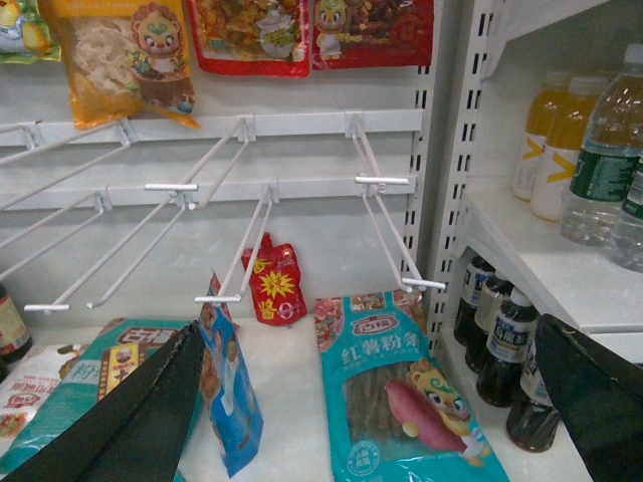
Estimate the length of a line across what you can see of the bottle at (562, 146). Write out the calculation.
Real size ≈ 18.0 cm
Opposite edges: (539, 215), (588, 75)
Apparent size = √((588 − 539)² + (215 − 75)²) = 148 px
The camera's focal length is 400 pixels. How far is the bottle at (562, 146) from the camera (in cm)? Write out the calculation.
Distance = focal length × real size / apparent size = 400 × 18.0 / 148 = 48.6 cm
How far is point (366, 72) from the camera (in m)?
0.556
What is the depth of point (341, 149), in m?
0.603
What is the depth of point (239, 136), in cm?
55.4
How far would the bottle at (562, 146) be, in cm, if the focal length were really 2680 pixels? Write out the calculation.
Distance = focal length × real size / apparent size = 2680 × 18.0 / 148 = 325.9 cm
